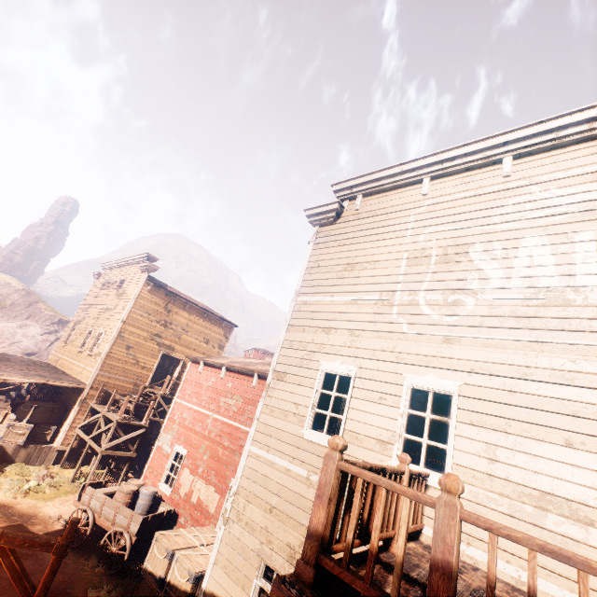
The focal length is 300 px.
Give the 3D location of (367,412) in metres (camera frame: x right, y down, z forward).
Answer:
(1.38, 2.27, 5.93)

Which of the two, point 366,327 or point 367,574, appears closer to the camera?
point 367,574

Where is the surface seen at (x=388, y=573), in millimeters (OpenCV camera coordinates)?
(921, 2809, 3053)

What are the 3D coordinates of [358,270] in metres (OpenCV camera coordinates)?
(1.56, -0.71, 7.72)

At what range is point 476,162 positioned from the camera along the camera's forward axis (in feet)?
22.8

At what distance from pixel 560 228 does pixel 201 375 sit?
14.0m

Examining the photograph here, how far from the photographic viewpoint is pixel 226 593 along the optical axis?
5.98 metres

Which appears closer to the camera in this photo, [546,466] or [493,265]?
[546,466]

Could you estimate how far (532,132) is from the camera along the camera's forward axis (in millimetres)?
6219

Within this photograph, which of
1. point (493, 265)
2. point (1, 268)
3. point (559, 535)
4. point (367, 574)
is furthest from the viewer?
point (1, 268)

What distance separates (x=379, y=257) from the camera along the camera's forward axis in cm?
751

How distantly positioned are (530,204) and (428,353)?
357 centimetres

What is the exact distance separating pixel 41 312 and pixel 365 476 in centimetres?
6863

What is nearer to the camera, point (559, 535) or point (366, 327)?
point (559, 535)

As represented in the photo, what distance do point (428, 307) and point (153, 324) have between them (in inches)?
717

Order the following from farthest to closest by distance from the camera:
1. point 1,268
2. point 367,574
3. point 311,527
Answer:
point 1,268 → point 311,527 → point 367,574

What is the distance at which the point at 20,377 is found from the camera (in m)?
14.7

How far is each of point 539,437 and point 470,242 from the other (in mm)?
3739

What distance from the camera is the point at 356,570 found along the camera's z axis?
2936 millimetres

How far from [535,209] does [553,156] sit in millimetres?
1322

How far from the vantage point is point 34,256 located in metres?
77.2

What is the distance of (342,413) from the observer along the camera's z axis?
6.77 metres

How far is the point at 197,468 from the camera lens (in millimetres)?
11844
